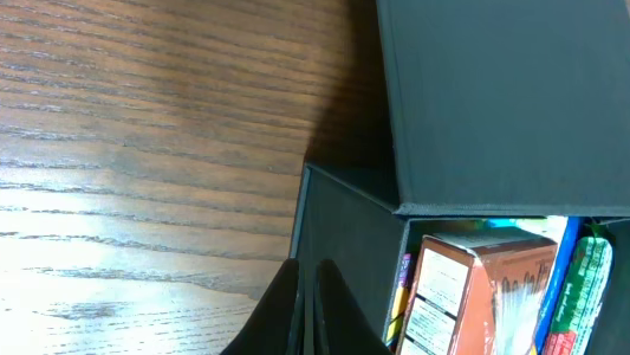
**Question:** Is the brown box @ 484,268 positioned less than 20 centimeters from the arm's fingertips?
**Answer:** yes

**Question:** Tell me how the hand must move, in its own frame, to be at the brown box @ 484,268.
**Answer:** 6.6 centimeters to the right / 3.1 centimeters down / 3.5 centimeters forward

